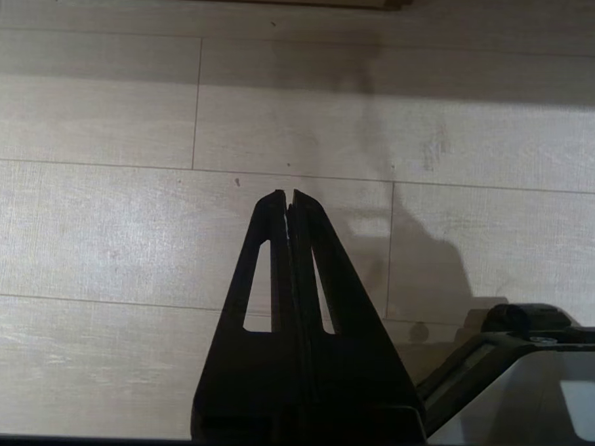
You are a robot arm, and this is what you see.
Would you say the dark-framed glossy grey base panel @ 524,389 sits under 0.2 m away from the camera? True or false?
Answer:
false
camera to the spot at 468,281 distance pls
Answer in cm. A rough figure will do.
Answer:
63 cm
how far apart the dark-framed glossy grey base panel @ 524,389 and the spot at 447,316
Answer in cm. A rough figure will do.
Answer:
25 cm
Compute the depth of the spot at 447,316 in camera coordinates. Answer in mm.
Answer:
622 mm
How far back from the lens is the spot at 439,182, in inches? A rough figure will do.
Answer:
25 in
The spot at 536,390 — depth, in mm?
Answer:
374 mm
